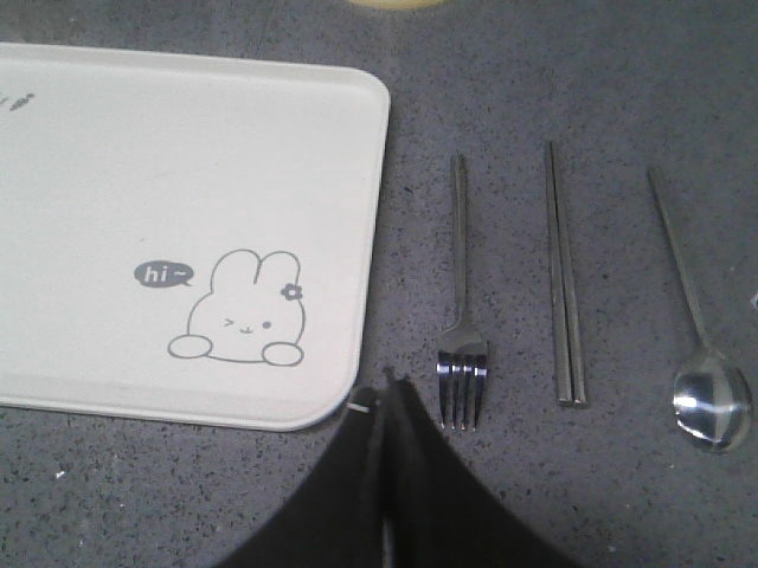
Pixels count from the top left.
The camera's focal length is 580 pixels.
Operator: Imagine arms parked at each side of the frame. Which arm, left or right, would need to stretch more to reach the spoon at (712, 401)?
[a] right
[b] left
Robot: b
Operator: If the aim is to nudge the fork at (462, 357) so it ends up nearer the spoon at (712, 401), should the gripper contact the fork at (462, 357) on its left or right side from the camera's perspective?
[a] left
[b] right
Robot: a
